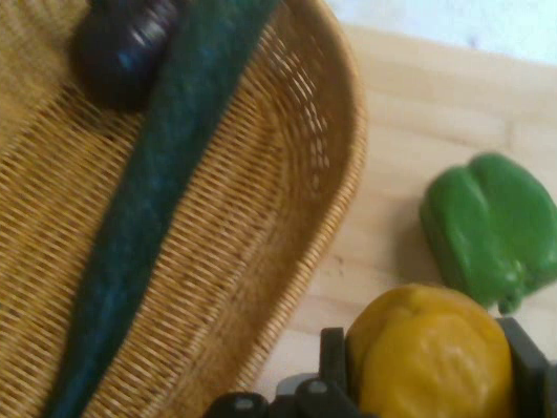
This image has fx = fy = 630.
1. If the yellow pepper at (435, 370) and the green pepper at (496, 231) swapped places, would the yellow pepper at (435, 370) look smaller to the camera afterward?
yes
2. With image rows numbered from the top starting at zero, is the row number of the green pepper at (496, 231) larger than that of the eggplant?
yes
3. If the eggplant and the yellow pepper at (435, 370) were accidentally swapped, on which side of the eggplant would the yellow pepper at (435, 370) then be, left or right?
left
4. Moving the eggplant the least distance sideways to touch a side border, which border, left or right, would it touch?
left
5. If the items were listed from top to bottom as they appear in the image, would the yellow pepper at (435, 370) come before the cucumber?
no
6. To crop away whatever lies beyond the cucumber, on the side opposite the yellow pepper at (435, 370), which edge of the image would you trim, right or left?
left
